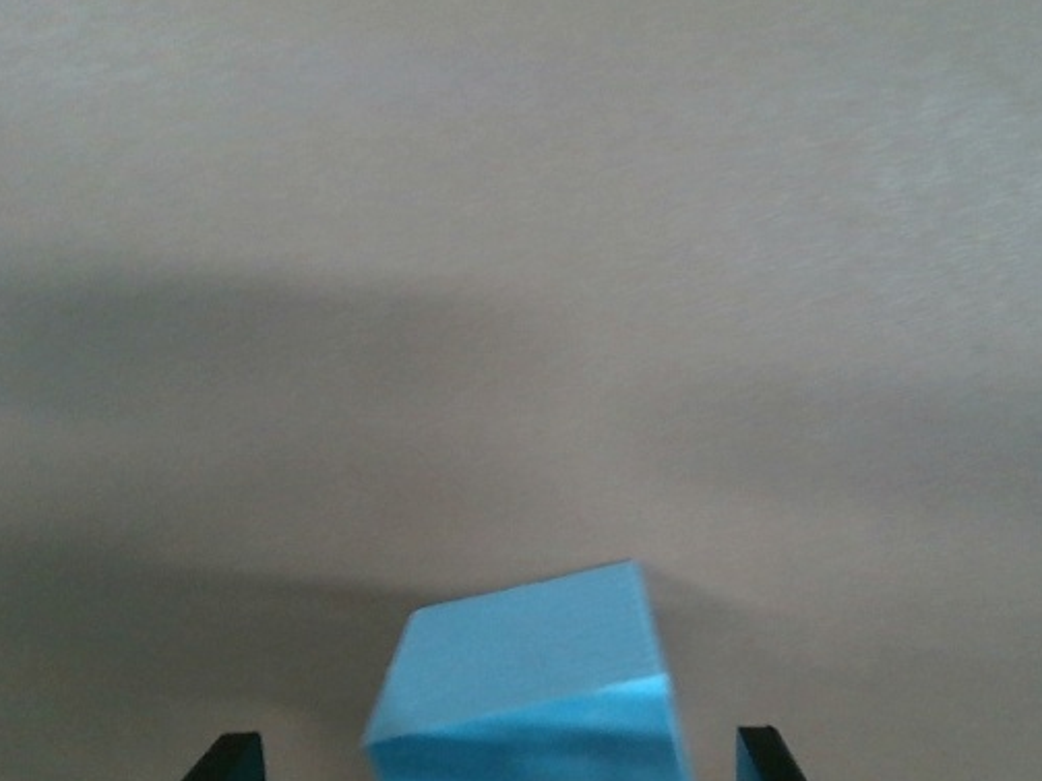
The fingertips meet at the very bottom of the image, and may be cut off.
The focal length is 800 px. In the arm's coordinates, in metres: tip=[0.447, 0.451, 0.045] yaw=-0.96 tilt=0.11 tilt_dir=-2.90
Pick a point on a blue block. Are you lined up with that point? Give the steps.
Blue block: at (524, 746)
Going straight down, the gripper lands at: (502, 746)
Gap right in the image ≈ 0.005 m
Gap up in the image ≈ 0.007 m
Image right, in the arm's axes = (cos(yaw), sin(yaw)) = (cos(-0.96), sin(-0.96)) = (0.574, -0.819)
Image up, in the arm's axes = (-sin(yaw), cos(yaw)) = (0.819, 0.574)
Move = gap right × image right + gap up × image up = 0.005 × (0.574, -0.819) + 0.007 × (0.819, 0.574) = (0.009, 0.000) m
New position = tip + move = (0.447, 0.451) + (0.009, 0.000) = (0.456, 0.451) m
Length of the move = √(0.009² + 0.000²) = 0.009 m
Lined up (within 0.02 m)? 0.009 < 0.02, so yes
